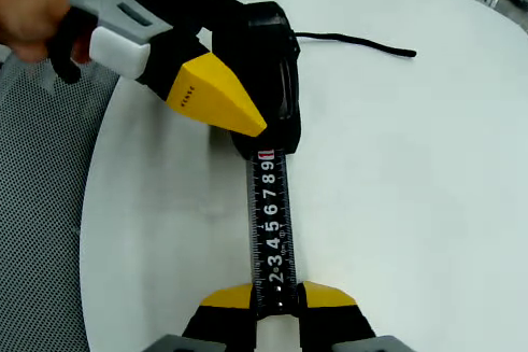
The width across the tape measure works out to 2.2 cm.
